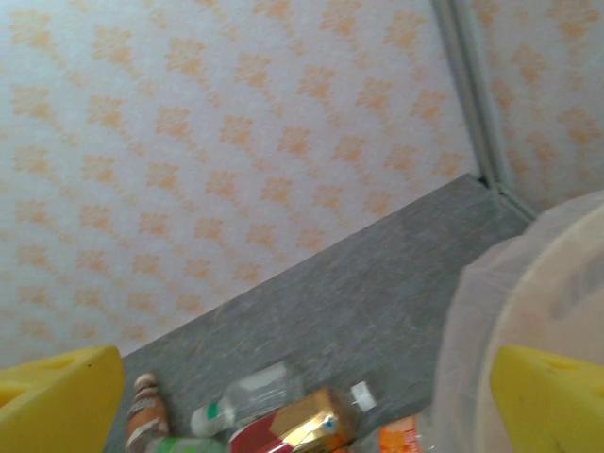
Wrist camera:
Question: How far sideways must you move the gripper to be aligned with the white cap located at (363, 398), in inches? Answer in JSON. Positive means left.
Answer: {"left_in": -2.6}

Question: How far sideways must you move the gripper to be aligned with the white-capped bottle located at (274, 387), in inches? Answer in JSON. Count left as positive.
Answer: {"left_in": 1.6}

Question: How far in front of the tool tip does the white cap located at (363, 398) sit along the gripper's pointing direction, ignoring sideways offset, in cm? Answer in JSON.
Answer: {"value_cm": 22.2}

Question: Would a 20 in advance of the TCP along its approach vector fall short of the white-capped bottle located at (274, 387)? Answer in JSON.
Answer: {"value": false}

